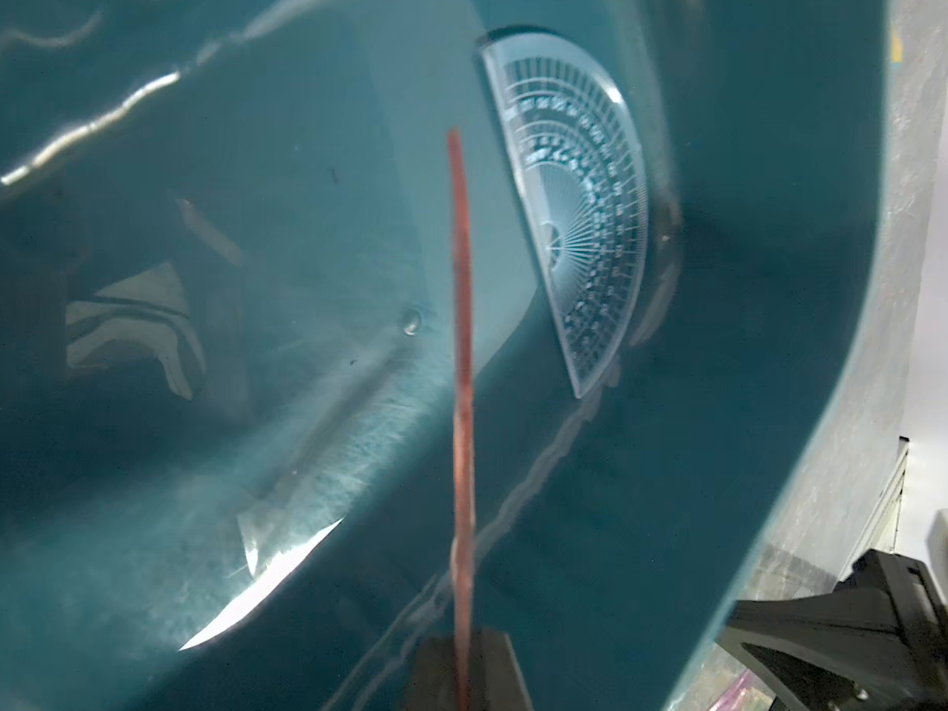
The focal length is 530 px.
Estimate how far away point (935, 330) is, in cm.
51.7
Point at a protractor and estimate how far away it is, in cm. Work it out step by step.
Location: (581, 208)
Edges: (540, 30), (625, 334)
Size in the image = √((625 - 540)² + (334 - 30)²) = 316 px
Real size ≈ 9.1 cm
Depth = focal length · real size / size in the image = 530 · 9.1 / 316 = 15.3 cm
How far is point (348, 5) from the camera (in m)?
0.100
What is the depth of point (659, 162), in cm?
16.9
